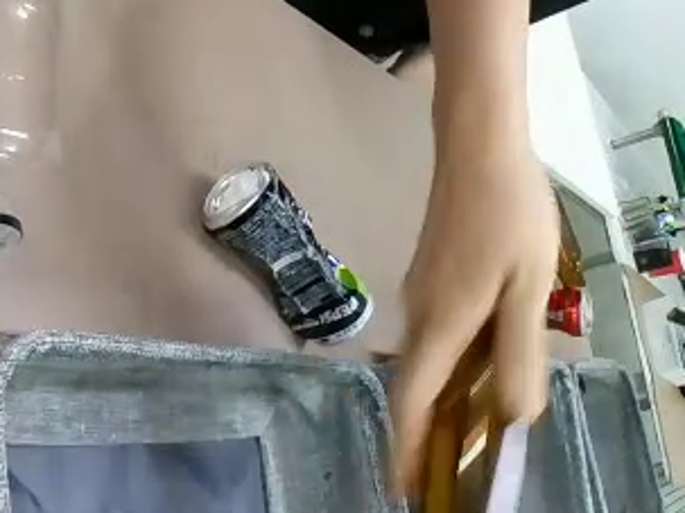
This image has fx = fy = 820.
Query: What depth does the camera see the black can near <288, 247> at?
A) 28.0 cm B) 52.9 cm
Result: B
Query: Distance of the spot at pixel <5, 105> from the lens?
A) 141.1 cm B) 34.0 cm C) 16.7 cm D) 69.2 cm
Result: B
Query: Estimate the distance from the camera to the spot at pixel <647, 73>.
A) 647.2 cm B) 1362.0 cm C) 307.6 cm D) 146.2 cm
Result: C
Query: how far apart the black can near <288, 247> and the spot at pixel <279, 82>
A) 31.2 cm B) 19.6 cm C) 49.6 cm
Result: B
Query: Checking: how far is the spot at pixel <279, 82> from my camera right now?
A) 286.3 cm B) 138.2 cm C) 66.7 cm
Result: C
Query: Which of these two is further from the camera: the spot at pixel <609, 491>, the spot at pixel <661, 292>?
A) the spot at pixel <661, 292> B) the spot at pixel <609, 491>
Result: A
